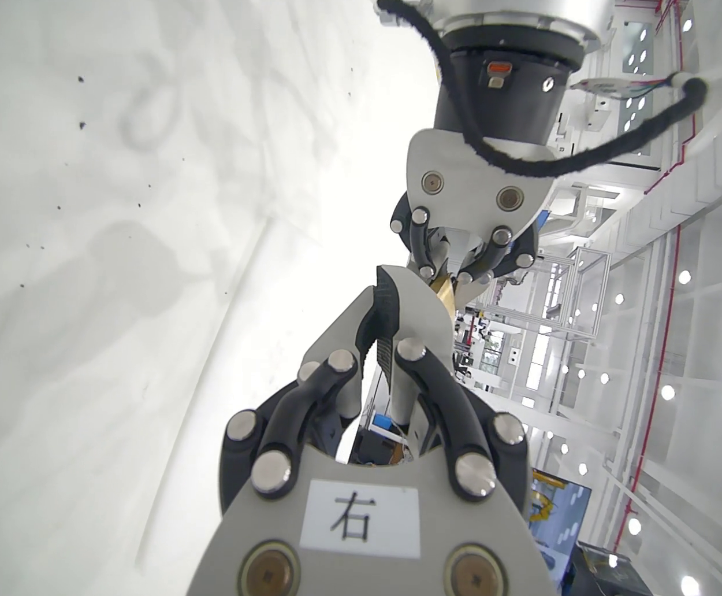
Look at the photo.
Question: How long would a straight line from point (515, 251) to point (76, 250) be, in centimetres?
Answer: Estimated: 23.0 cm.

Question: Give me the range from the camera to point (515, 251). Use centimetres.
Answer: Roughly 14.6 cm from the viewpoint.

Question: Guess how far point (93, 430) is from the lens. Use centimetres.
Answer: Roughly 15.4 cm.

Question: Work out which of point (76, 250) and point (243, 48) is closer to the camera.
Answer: That's point (76, 250).

